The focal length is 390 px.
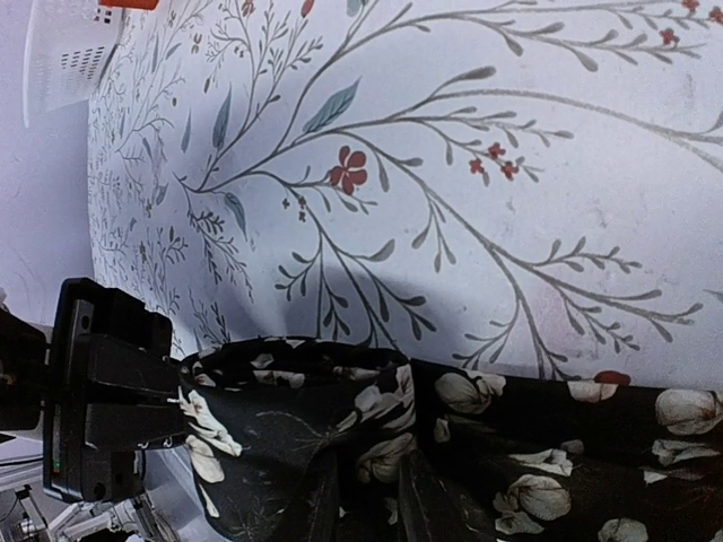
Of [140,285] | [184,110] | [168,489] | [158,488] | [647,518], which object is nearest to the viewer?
[647,518]

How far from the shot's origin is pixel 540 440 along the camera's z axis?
8.2 cm

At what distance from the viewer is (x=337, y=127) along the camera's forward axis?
0.116 metres

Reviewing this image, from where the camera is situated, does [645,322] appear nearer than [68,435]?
Yes

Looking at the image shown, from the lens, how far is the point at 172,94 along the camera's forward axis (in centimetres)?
20.7

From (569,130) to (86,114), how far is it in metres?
0.701

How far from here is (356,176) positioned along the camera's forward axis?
0.373 feet

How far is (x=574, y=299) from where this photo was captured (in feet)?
0.248

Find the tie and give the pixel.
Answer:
[340,442]

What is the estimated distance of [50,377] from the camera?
123 mm

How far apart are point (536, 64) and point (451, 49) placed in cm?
2.3

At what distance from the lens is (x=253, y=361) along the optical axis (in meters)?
0.117

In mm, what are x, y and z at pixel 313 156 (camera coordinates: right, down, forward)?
(-17, -38, 125)

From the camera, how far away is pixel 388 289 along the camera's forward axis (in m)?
0.112

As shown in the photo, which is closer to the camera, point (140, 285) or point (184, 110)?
point (184, 110)

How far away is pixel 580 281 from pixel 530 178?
0.99 inches

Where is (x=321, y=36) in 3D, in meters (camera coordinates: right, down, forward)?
(-0.014, -0.079, 0.114)
